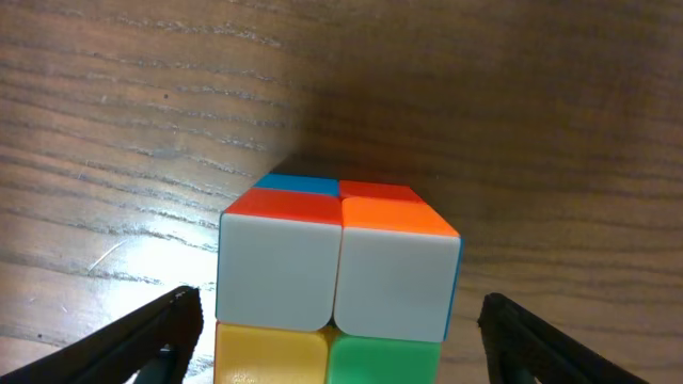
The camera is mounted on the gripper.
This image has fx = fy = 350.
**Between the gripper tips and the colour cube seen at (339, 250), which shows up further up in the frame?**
In the frame, the colour cube seen at (339, 250) appears further up.

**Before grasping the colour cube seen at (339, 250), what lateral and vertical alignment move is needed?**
Move the gripper 1 millimetre to the right and 31 millimetres up.

